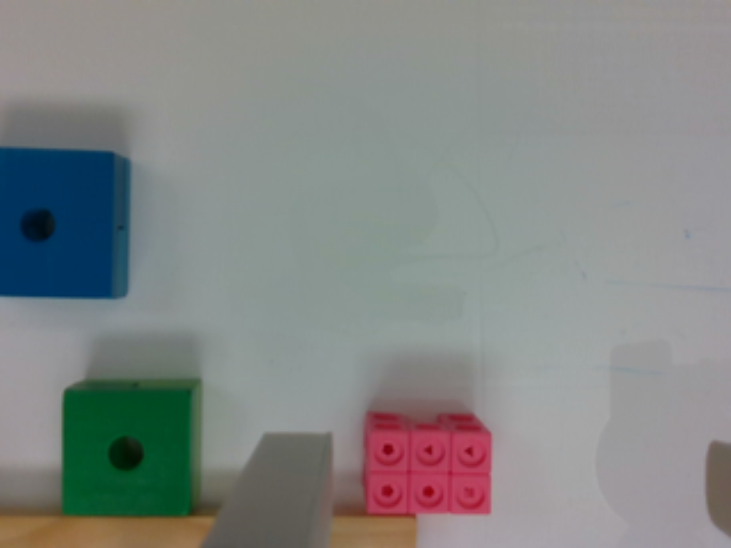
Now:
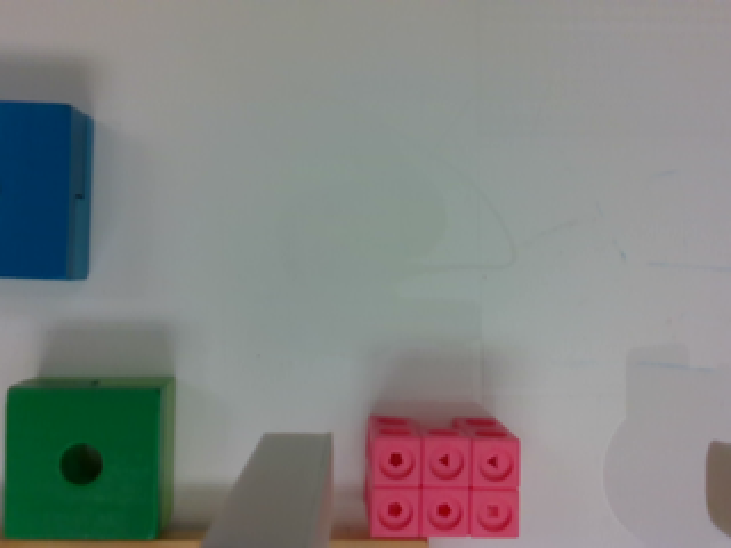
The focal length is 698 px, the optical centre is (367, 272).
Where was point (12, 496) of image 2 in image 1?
[68, 480]
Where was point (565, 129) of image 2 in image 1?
[535, 164]
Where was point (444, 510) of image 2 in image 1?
[428, 491]
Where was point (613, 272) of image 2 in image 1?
[577, 288]
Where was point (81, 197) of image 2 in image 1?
[122, 228]
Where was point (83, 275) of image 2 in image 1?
[124, 293]
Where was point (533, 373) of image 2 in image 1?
[507, 374]
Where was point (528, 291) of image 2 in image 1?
[504, 304]
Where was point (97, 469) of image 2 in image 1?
[139, 457]
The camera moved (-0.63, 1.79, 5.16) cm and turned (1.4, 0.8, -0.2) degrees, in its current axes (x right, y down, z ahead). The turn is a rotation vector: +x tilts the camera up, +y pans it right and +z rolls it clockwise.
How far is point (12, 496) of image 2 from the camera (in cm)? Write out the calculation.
In image 1: (68, 480)
Lens distortion: small
Without the rotation = (68, 480) rotated by (-1.4, -0.8, 0.2) degrees = (53, 499)
Disparity in x = 53 − 12 = 41 px
Pixels from centre = 53 − 367 = -314 px
Depth = (focal length × move right − pixels from centre × move ahead) ÷ disparity = (698 × (-0.63) − (-314) × 5.16) ÷ 41 = (-439.74 − (-1620.24)) ÷ 41 = 1180.5 ÷ 41 = 28.8 cm
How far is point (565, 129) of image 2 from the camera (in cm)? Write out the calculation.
In image 1: (535, 164)
Lens distortion: small
Without the rotation = (535, 164) rotated by (-1.4, -0.8, 0.2) degrees = (525, 182)
Disparity in y = 182 − 129 = 53 px
Pixels from centre = 182 − 272 = -90 px
Depth = (focal length × move down − pixels from centre × move ahead) ÷ disparity = (698 × 1.79 − (-90) × 5.16) ÷ 53 = (1249.42 − (-464.4)) ÷ 53 = 1713.82 ÷ 53 = 32.3 cm
